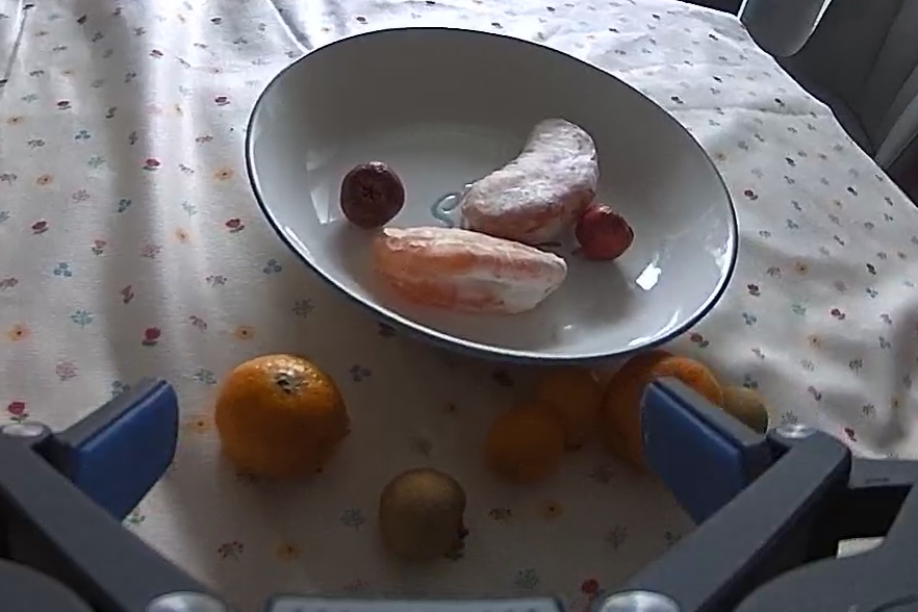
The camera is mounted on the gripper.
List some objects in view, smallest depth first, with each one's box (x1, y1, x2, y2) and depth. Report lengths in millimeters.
- orange fruit: [214, 354, 350, 479]; 219 mm
- orange fruit: [484, 403, 566, 484]; 240 mm
- orange fruit: [602, 351, 723, 470]; 248 mm
- orange fruit: [535, 367, 603, 450]; 254 mm
- peeled orange segment: [373, 227, 567, 314]; 282 mm
- red grape: [339, 162, 405, 228]; 308 mm
- red grape: [575, 203, 634, 261]; 316 mm
- peeled orange segment: [459, 119, 600, 245]; 321 mm
- white bowl: [246, 28, 738, 363]; 378 mm

